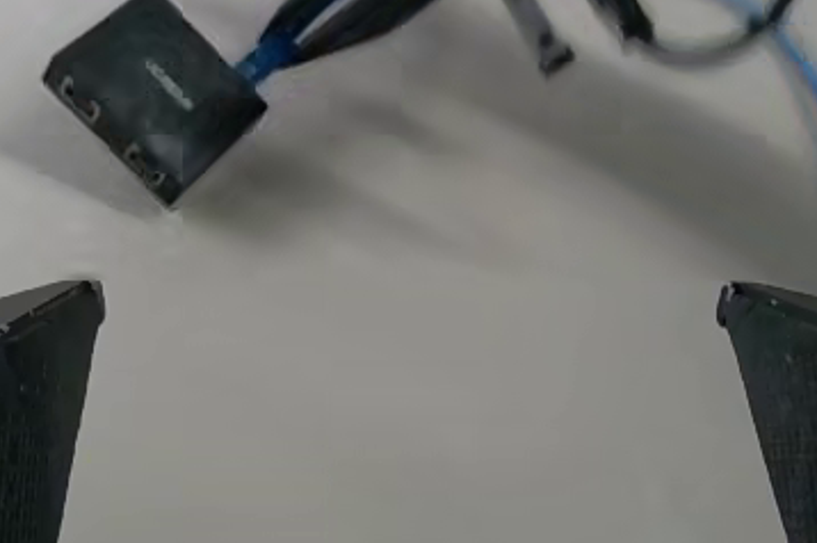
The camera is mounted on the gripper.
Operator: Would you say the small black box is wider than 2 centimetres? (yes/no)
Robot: yes
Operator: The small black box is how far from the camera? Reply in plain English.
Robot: 27.2 centimetres, roughly.
